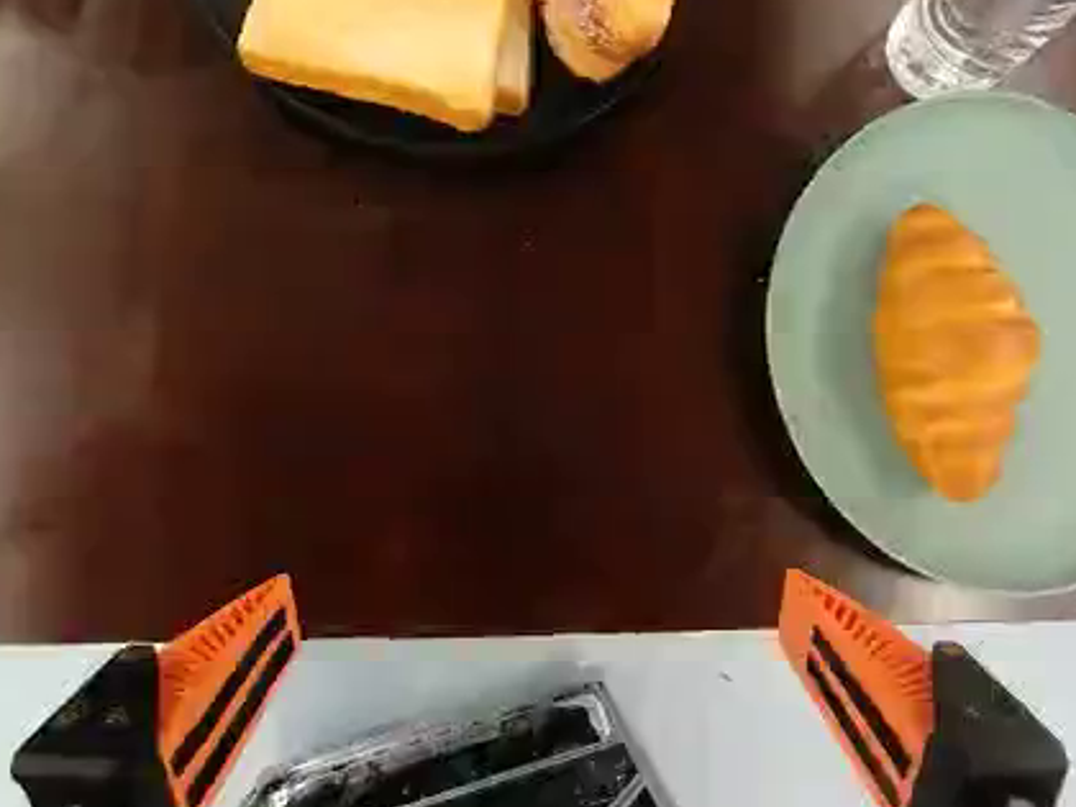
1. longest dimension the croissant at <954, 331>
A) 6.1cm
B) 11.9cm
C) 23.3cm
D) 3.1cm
B) 11.9cm
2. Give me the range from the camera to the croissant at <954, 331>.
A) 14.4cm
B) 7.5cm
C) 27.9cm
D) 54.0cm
C) 27.9cm
